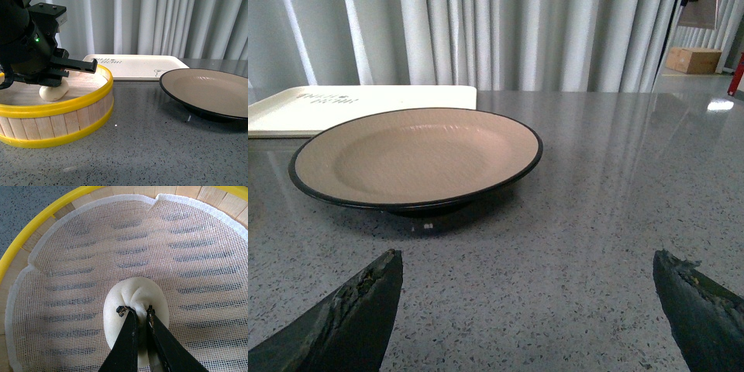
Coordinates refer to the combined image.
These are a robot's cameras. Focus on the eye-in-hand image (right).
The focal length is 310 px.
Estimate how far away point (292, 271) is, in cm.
21.2
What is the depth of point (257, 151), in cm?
38.8
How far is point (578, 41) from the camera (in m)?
0.652
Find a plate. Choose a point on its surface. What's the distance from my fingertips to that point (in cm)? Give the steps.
Where the fingertips would meet: at (520, 258), depth: about 10.0 cm
Plate: at (415, 155), depth: about 33.0 cm
Forward = object depth - fingertip depth = 33.0 - 10.0 = 23.0 cm
Right of the fingertips: about -9.4 cm
Down from the fingertips: about -5.9 cm
Straight-line distance = sqrt(forward^2 + right^2 + down^2) = sqrt(23.0^2 + (-9.4)^2 + (-5.9)^2) = 25.5 cm
